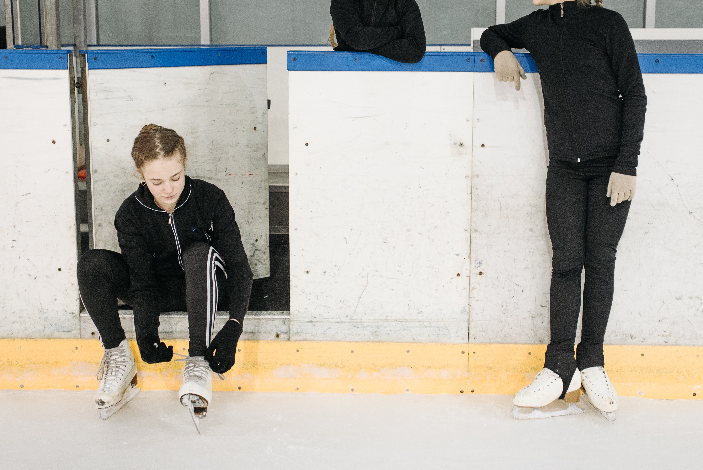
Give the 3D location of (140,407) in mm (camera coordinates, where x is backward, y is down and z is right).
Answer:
(-2013, 469, -575)

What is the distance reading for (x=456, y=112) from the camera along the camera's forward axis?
1973 millimetres

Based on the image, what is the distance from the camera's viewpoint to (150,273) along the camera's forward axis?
1.99 meters

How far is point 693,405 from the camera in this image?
198 centimetres

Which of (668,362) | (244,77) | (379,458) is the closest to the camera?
(379,458)

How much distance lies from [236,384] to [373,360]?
1.33 ft

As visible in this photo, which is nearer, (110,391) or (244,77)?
(110,391)

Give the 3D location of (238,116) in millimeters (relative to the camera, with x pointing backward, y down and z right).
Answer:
(-2446, -404, -384)

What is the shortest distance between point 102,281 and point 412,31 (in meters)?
1.07

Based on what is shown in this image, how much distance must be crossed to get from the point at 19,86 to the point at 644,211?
1.79 m

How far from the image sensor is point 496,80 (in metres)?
1.94

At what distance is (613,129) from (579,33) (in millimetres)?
256

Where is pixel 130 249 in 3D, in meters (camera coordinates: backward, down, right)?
(-1.95, 0.04, -0.59)

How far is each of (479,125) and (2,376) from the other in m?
1.56

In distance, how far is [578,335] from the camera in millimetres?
2076

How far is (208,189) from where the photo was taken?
6.50 ft

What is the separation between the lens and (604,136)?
1778 millimetres

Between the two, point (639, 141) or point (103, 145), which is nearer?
point (639, 141)

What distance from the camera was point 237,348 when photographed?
212 cm

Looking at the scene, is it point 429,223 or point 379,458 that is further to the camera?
point 429,223

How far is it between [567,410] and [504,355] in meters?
0.24

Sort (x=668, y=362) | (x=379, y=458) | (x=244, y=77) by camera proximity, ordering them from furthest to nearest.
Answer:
(x=244, y=77), (x=668, y=362), (x=379, y=458)

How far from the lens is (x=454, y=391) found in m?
2.11
